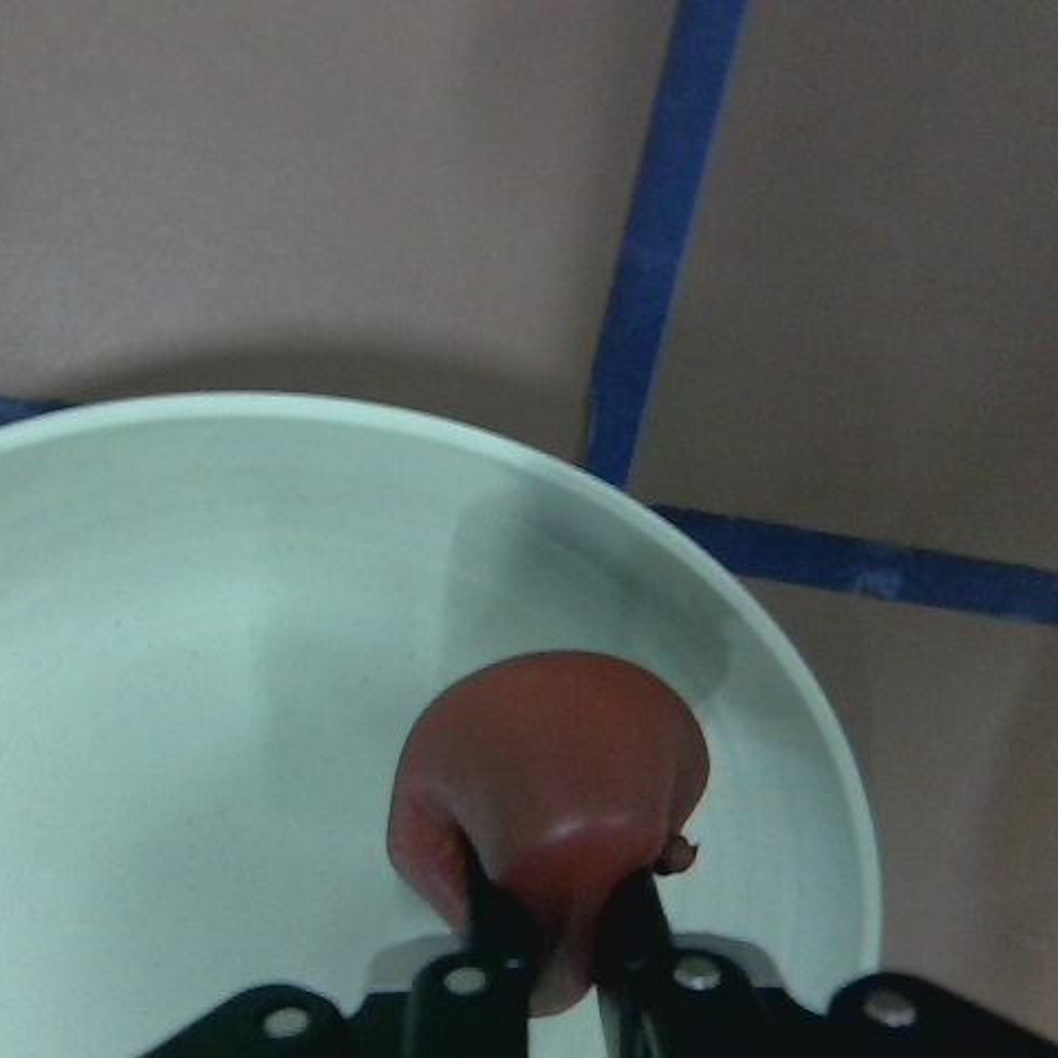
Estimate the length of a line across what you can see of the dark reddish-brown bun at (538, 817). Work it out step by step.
Physical size ≈ 4.9 cm
Edges: (440, 916), (669, 687)
Size in pixels = sqrt((669 - 440)^2 + (916 - 687)^2) = 324 px
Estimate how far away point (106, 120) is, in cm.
14.3
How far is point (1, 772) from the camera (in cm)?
17.0
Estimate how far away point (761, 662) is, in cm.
15.3
